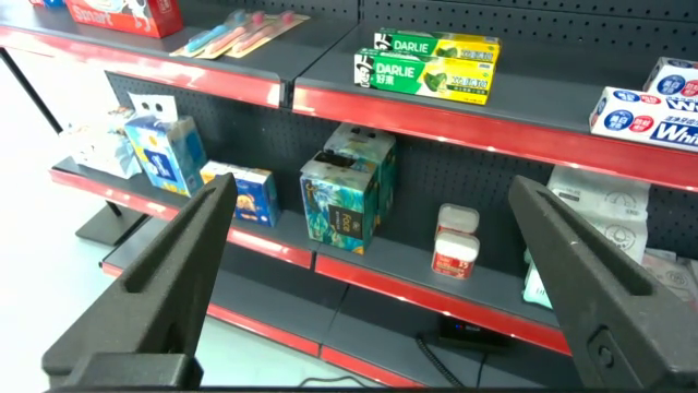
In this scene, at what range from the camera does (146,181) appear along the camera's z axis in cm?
93.3

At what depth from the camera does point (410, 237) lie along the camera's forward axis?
0.809m

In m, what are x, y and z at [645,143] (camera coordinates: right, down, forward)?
(0.330, -0.065, 0.399)

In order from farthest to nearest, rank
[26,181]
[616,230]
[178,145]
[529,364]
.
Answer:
[26,181]
[529,364]
[178,145]
[616,230]

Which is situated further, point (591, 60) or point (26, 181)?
point (26, 181)

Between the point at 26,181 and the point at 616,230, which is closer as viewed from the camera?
the point at 616,230

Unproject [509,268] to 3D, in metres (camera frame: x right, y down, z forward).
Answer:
(0.337, 0.139, 0.753)

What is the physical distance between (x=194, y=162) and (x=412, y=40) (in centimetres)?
58.8

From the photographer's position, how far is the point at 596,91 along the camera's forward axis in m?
0.491

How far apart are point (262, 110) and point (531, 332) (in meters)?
0.773

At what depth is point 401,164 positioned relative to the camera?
0.837 metres

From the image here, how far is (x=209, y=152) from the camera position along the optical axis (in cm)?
106.8

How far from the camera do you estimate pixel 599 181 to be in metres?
0.717

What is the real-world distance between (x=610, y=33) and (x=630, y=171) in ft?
1.004

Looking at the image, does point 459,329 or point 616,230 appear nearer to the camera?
point 616,230

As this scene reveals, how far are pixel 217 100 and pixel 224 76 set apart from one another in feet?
1.402

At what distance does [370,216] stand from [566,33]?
46.9cm

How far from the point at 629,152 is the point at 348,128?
505 mm

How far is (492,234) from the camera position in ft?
2.657

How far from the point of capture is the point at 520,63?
564 mm

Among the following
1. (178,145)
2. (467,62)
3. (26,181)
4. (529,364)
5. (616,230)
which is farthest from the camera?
(26,181)

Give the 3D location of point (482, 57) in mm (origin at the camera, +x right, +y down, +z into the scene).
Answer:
(193, -210, 521)

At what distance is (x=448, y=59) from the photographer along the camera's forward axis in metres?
0.463
